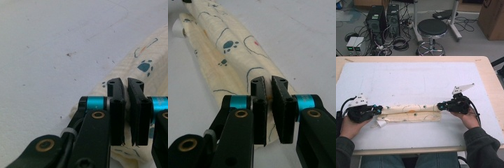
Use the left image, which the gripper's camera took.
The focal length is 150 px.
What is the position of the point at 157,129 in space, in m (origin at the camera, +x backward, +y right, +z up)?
(-0.066, 0.034, -0.021)

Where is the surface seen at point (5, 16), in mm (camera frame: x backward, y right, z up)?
(-273, -126, 111)

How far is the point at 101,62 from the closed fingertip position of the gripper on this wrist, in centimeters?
9.2

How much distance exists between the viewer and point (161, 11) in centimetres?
28.0

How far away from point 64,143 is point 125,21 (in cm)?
25.1

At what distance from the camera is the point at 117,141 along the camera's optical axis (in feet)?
0.260

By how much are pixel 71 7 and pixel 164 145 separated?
292 mm

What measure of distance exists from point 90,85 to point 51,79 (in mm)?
45

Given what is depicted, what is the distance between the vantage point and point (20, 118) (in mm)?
152

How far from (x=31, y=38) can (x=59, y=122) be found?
141 mm

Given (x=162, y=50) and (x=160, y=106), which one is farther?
(x=162, y=50)

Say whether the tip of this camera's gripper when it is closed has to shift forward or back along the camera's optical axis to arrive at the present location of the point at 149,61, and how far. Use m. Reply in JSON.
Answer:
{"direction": "forward", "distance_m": 0.019}

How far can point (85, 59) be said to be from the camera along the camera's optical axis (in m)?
0.200

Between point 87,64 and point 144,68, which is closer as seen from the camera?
point 144,68

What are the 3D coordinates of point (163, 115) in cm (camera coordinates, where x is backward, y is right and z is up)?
(-6.6, 3.7, -1.5)

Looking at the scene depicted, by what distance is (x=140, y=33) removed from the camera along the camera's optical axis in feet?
0.767

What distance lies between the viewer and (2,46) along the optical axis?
8.76 inches

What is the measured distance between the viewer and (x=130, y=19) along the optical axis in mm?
262

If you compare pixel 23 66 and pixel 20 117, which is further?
pixel 23 66

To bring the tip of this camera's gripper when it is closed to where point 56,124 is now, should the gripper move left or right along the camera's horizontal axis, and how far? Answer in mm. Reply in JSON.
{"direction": "left", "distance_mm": 53}

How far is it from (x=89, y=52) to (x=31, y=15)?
13.5cm

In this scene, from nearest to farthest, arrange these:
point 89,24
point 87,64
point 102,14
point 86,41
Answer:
point 87,64
point 86,41
point 89,24
point 102,14

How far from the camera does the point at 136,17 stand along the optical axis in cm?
26.4

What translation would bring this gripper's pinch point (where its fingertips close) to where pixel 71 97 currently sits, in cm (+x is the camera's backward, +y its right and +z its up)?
(-5.4, -4.1, -0.6)

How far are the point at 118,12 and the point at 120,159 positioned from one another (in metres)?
0.260

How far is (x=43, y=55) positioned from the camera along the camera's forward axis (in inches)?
8.19

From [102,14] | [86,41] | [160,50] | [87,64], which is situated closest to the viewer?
[160,50]
